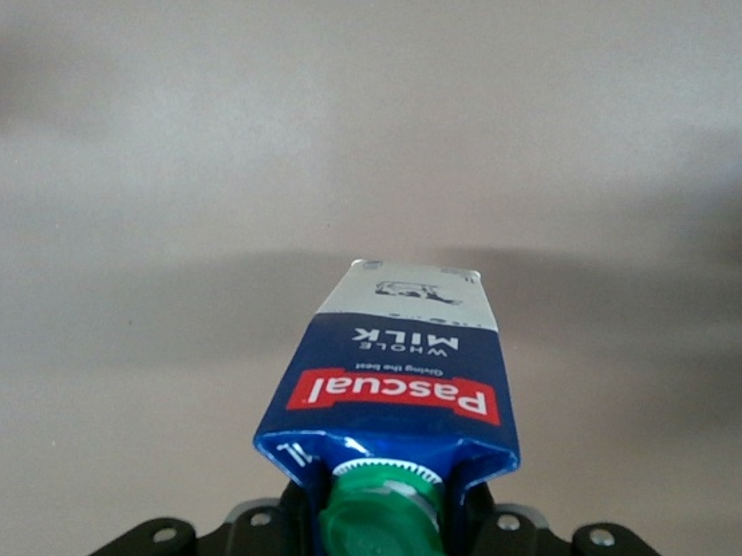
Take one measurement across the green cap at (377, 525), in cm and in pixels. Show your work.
True span ≈ 2.9 cm
Edge pixels: (327, 507), (442, 550)
Apparent span = √((442 - 327)² + (550 - 507)²) = 123 px
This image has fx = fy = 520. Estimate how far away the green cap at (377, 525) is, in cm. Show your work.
Distance from the camera = focal length × true span / apparent span = 520 × 2.9 / 123 = 12.3 cm
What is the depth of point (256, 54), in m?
0.415
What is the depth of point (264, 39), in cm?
41.3
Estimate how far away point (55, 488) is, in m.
0.521
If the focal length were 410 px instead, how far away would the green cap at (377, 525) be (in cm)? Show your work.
Distance from the camera = focal length × true span / apparent span = 410 × 2.9 / 123 = 9.7 cm
